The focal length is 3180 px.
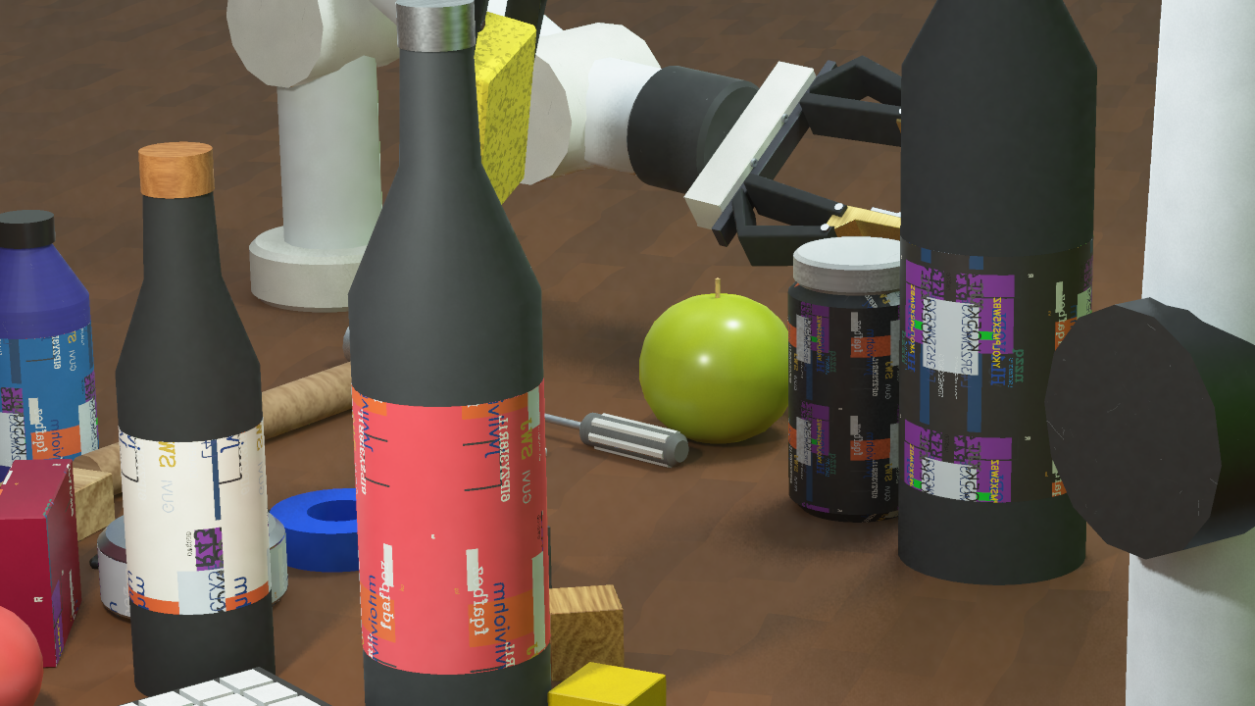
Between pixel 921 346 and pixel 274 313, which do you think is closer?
pixel 921 346

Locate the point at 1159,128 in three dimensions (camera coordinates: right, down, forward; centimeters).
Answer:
(18.3, -7.7, 109.4)

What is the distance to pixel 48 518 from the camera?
53.75 inches

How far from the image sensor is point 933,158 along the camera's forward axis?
1418 millimetres

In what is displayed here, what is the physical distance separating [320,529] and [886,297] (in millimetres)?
290

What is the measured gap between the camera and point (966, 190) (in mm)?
1412

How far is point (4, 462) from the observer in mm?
1607

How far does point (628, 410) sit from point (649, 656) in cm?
36.9

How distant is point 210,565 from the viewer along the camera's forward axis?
4.328 feet

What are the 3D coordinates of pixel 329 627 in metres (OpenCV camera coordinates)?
(-0.133, 0.122, 1.420)

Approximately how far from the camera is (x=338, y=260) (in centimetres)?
193.4

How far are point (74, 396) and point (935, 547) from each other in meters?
0.449

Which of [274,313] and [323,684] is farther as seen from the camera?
[274,313]

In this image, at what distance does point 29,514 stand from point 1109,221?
98.2 centimetres

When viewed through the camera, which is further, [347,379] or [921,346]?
[347,379]

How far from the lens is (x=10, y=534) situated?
136.0cm

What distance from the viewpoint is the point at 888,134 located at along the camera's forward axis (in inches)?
68.40
